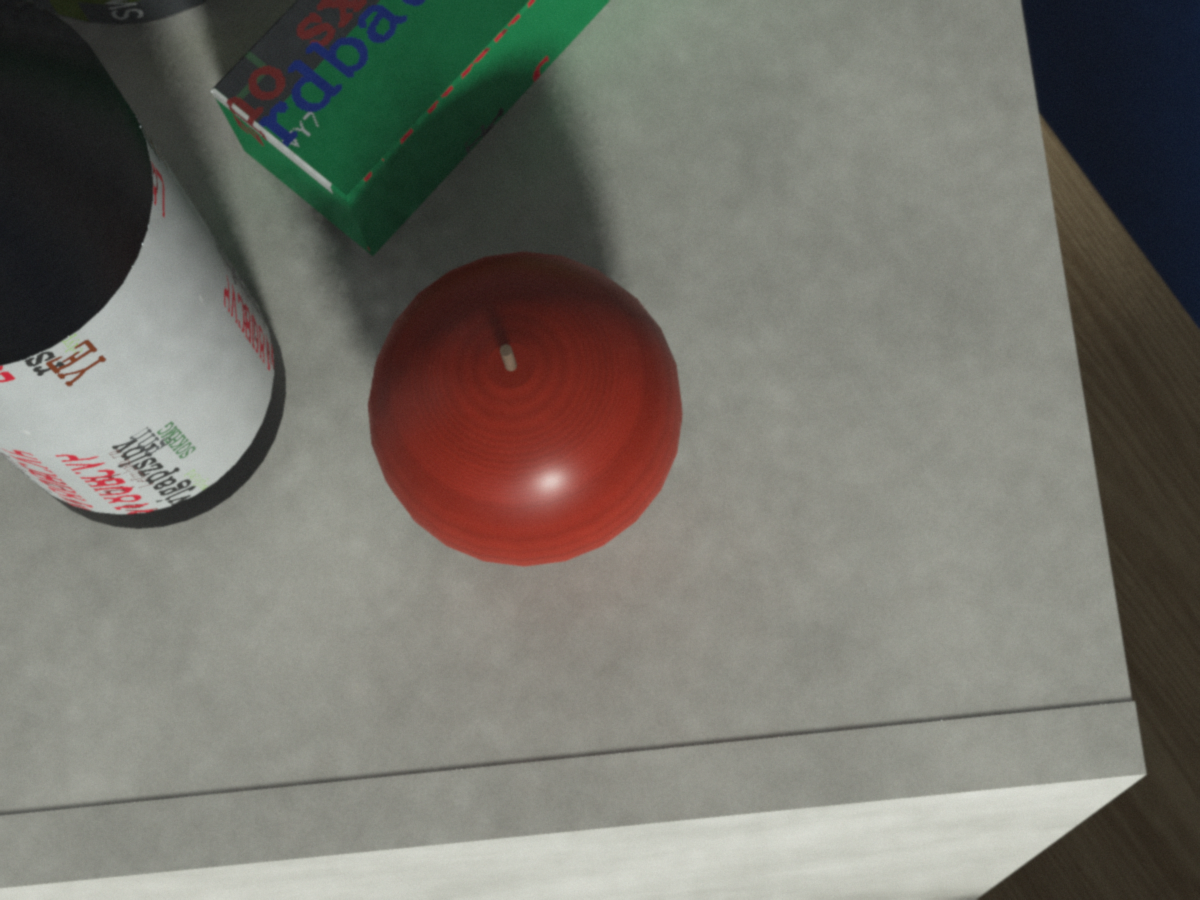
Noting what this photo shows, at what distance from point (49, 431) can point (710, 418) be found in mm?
158

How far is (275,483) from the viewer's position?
1.728 feet

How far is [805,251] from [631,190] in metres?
0.045

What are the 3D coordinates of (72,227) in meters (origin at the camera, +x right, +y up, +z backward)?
(-0.092, 0.039, -0.385)

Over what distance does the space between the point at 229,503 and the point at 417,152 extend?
9.5cm

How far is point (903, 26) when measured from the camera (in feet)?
1.798

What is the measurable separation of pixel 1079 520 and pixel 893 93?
0.116 m

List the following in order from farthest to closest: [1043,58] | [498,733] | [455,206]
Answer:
[1043,58] > [455,206] > [498,733]

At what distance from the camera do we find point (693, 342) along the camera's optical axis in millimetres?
529

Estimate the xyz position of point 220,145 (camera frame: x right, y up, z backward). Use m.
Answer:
(-0.095, 0.076, -0.551)

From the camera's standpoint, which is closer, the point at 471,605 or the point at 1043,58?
the point at 471,605

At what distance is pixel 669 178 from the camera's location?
54.1 cm

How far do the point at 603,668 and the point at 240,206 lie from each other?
0.483 feet

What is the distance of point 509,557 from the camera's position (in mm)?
481

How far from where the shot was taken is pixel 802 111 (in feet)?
1.783

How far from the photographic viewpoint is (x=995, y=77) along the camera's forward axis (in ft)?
1.781

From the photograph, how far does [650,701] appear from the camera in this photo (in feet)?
1.663

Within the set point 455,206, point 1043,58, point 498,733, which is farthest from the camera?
point 1043,58

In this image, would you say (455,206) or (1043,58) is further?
(1043,58)

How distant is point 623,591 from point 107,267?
0.162 m

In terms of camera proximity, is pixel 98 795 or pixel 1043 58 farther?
pixel 1043 58

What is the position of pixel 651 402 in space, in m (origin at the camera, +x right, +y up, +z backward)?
(0.011, 0.010, -0.473)

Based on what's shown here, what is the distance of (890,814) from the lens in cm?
52.7
